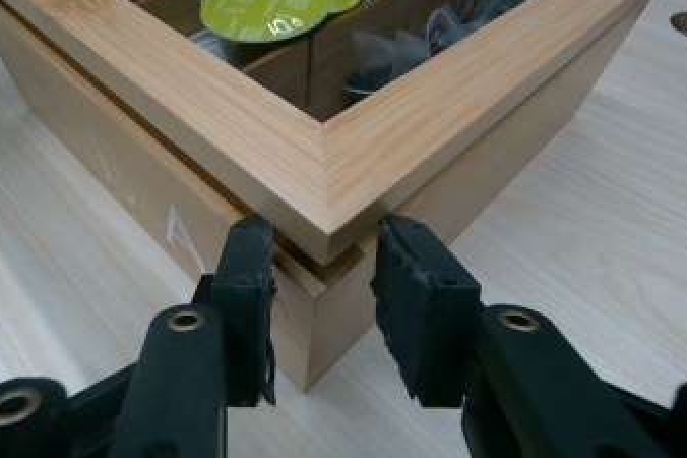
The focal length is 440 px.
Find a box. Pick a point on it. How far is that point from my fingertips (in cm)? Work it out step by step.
Where the fingertips would meet: pixel (320, 245), depth ≈ 11.2 cm
Box: pixel (212, 143), depth ≈ 9.4 cm
Ahead = object depth - fingertip depth = 9.4 - 11.2 = -1.8 cm
Right of the fingertips ≈ -2.5 cm
Down from the fingertips ≈ -2.3 cm
Straight-line distance = sqrt(ahead^2 + right^2 + down^2) = sqrt((-1.8)^2 + (-2.5)^2 + (-2.3)^2) = 3.8 cm
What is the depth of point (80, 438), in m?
0.062
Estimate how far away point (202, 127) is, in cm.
9.7
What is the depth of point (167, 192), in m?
0.141
